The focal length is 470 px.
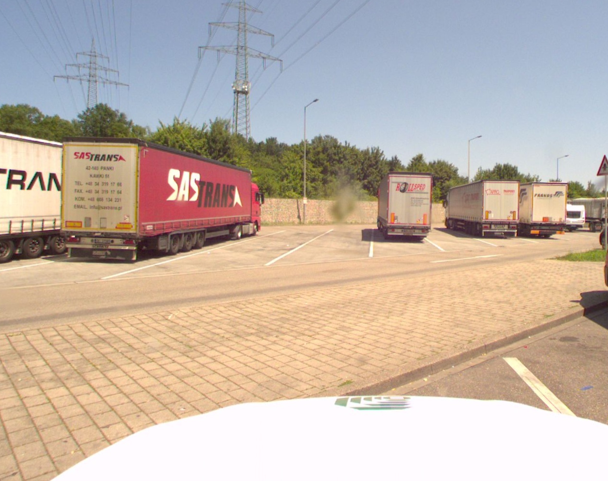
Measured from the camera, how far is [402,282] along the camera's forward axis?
992 centimetres

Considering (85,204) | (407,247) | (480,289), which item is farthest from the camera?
(407,247)

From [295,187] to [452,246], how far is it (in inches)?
1181

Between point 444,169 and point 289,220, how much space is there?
1272 inches

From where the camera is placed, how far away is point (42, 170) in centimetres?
1748

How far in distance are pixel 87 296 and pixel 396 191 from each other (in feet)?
62.7

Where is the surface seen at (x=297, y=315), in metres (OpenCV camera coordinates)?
(-0.05, 1.07, 6.86)

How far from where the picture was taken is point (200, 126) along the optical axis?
46431mm

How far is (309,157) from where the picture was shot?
55002 millimetres

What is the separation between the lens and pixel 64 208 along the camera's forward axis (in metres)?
16.3

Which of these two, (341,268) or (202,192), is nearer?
(341,268)

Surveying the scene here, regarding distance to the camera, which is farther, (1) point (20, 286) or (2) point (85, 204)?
(2) point (85, 204)

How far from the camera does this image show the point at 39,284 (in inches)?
488

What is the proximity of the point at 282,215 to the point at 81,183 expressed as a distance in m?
32.1

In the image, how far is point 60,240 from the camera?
18.8 metres

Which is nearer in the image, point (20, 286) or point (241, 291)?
point (241, 291)

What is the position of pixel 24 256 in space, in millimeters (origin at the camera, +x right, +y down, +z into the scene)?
(-9217, 474, 17179)

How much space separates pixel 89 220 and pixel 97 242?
2.59 feet

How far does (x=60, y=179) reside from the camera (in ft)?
60.5

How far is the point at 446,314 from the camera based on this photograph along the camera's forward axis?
6659 mm

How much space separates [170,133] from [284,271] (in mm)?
35698

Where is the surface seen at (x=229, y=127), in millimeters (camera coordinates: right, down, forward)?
(-7268, -11409, 48757)

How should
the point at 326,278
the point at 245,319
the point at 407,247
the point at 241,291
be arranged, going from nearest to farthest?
the point at 245,319, the point at 241,291, the point at 326,278, the point at 407,247
